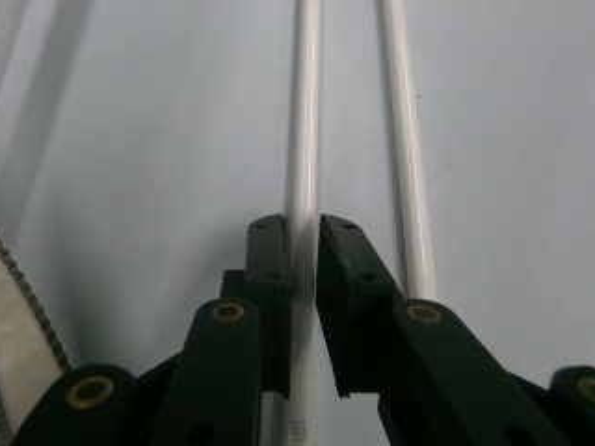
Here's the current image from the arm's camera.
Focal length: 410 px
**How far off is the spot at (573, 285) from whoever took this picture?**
12.6 cm

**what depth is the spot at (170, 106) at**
11.1 cm

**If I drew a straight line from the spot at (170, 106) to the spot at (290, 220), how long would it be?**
4.7 cm

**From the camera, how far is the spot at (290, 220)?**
11.2 cm

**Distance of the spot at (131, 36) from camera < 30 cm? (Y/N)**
Y

